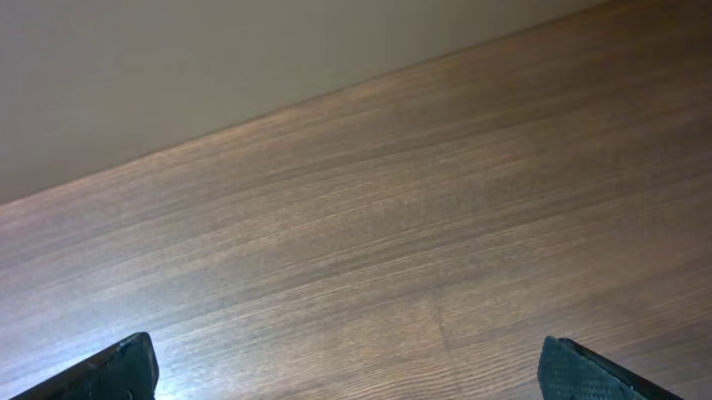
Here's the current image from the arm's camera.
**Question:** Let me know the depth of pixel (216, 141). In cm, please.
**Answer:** 51.9

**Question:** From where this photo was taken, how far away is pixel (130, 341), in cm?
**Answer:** 8.5

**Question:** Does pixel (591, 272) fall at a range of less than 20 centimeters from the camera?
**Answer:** No.

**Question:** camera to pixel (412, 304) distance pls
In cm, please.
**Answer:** 39.5

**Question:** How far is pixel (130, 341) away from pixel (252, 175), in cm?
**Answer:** 41.5

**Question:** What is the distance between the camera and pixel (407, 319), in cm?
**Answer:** 38.9

